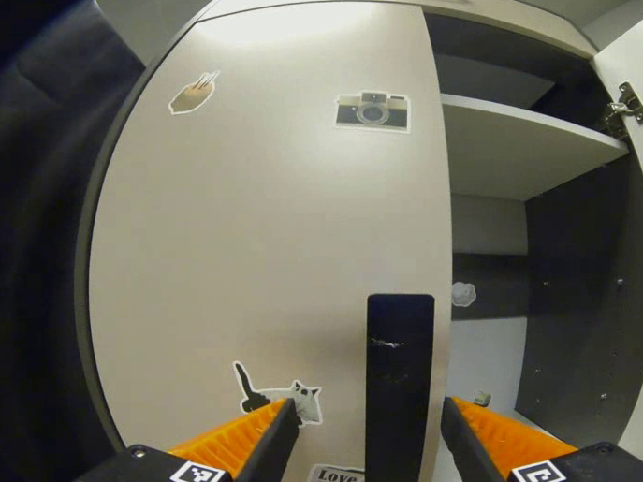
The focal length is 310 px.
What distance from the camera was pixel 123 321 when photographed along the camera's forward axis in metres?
0.162

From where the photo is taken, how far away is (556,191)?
0.327 m

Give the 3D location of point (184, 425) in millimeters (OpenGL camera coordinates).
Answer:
(-99, -133, -149)

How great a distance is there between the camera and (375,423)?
4.39 inches

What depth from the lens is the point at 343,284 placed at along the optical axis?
154 millimetres

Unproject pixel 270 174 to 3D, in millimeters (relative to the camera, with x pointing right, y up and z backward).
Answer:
(-31, 44, -169)

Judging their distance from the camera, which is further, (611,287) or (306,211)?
(611,287)

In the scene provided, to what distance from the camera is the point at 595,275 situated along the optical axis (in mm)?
240

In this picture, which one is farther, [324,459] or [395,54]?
[395,54]

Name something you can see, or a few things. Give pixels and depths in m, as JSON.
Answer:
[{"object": "white shelf", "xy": [521, 150], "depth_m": 0.251}, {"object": "cat", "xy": [277, 391], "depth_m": 0.148}]

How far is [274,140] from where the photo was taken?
17.4 centimetres

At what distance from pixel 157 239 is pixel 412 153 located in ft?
0.542

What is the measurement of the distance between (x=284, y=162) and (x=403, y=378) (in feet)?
0.474

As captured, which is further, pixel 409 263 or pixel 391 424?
pixel 409 263

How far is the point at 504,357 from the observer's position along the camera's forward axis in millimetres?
402

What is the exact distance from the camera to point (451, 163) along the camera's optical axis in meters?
0.318

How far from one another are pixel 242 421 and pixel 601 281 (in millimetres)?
380

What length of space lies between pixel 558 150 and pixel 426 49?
0.597 feet
